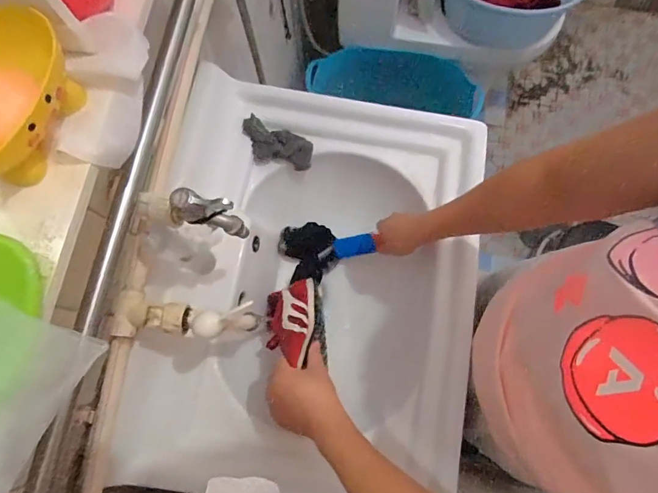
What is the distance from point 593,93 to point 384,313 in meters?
1.522

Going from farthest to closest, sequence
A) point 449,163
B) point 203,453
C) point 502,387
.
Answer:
point 449,163 → point 203,453 → point 502,387

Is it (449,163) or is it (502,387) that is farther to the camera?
(449,163)

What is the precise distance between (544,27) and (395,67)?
44.3cm

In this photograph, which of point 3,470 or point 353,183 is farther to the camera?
point 353,183

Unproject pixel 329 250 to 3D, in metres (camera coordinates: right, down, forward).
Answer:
(0.002, 0.008, 0.758)

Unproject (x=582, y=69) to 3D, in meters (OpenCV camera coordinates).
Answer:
(1.058, -0.737, 1.668)

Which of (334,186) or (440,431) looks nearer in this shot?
(440,431)

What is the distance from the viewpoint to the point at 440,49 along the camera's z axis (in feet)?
4.134

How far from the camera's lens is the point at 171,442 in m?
0.540

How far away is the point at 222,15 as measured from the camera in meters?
0.765

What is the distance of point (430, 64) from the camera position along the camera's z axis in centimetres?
132.3

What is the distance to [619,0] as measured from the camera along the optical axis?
178.5 cm

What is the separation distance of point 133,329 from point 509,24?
47.64 inches

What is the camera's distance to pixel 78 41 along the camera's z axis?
317 millimetres

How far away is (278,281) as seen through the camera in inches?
29.98

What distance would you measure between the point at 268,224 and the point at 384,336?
0.956 ft

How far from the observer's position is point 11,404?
257 mm

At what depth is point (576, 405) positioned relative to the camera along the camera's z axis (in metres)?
0.255

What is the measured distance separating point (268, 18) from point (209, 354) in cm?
95.1

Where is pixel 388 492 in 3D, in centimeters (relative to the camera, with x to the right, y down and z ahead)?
(5.4, 22.2, 36.0)

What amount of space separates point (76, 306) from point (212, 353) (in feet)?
0.629

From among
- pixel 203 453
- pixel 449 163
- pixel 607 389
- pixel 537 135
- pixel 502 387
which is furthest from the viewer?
pixel 537 135
